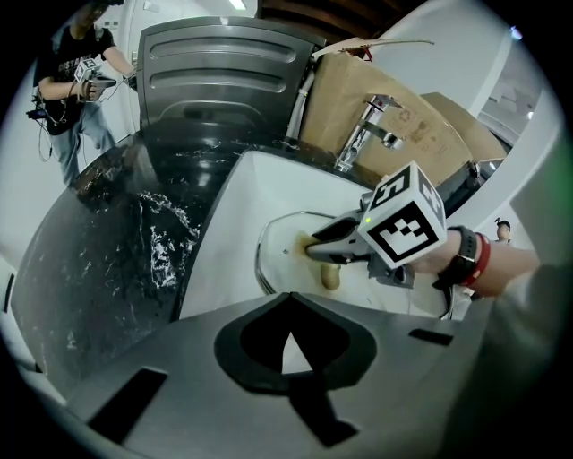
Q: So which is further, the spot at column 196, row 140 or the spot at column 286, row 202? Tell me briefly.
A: The spot at column 286, row 202 lies farther out.
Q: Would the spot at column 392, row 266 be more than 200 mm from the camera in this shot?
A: no
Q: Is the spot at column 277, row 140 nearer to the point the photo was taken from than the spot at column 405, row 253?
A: no
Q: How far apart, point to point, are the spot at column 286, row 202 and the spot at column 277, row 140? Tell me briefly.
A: Straight line: 145 mm.
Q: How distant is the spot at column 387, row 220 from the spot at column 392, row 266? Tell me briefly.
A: approx 58 mm
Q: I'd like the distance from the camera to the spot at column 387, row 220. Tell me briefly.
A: Its depth is about 102 mm.
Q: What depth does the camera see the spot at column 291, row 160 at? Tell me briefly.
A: Maybe 259 mm.
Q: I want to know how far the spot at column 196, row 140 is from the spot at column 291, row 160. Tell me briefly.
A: Looks like 182 mm.
